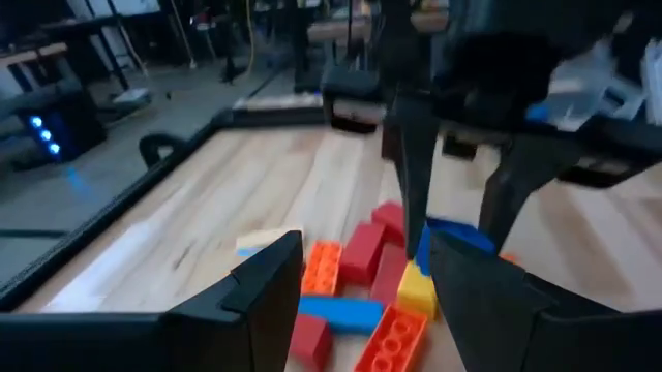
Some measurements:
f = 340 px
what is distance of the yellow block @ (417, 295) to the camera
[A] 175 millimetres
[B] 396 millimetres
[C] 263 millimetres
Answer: [C] 263 millimetres
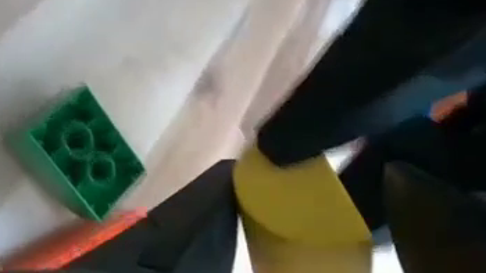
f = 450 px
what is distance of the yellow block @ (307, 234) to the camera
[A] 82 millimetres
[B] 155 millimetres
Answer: [A] 82 millimetres
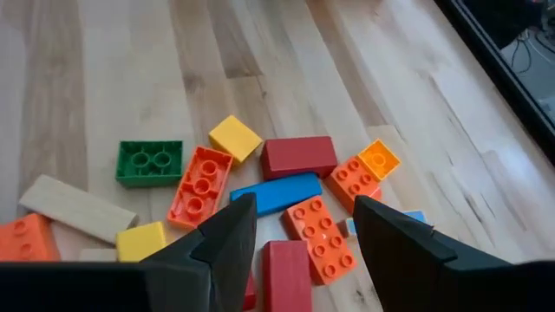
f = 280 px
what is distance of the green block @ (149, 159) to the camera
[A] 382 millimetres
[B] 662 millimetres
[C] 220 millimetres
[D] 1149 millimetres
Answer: [C] 220 millimetres
